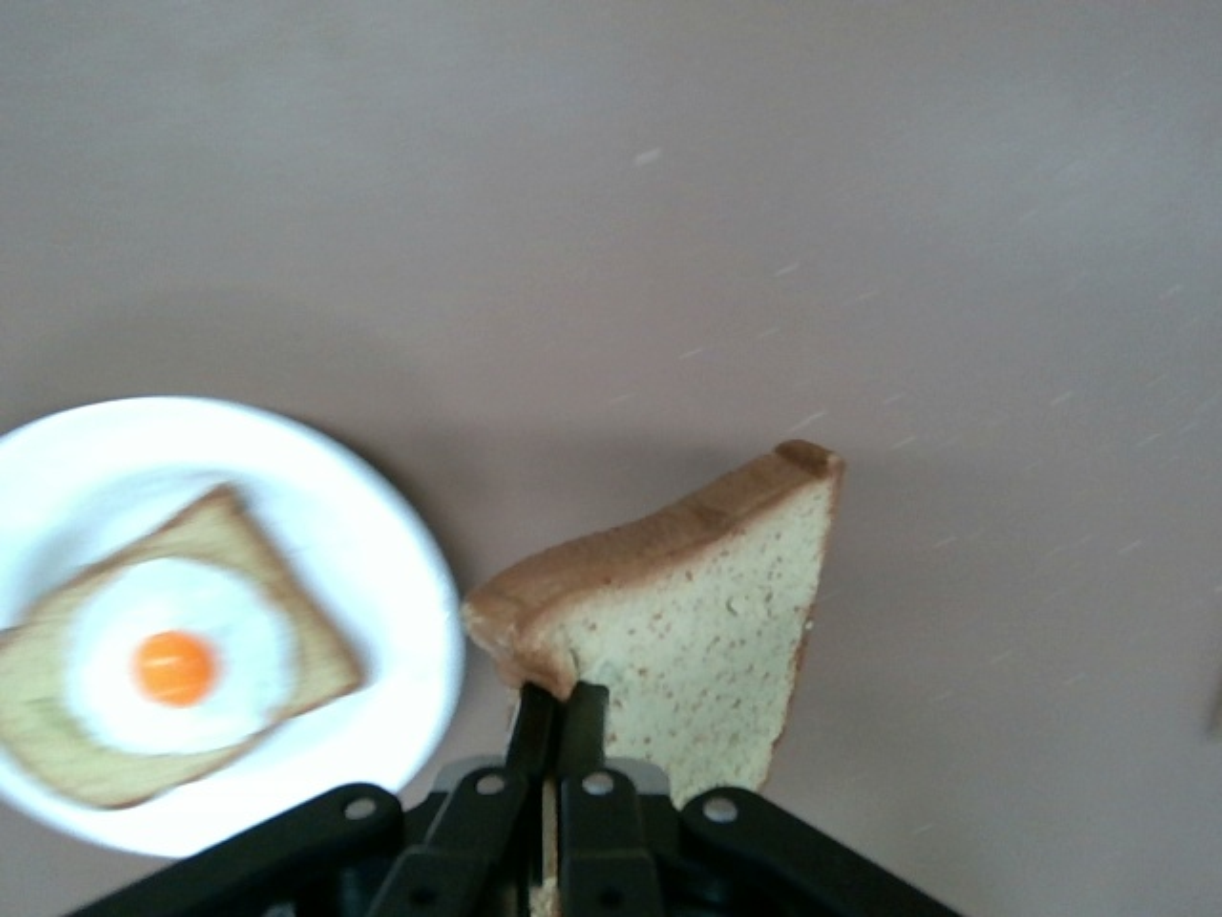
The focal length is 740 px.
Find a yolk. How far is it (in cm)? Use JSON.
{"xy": [176, 663], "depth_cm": 30.7}
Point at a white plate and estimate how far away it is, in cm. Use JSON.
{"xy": [90, 476], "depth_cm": 30.6}
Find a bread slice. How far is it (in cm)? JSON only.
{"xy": [680, 610], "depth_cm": 17.2}
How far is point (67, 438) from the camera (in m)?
0.294
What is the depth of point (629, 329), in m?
0.341
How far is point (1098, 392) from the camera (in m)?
0.375
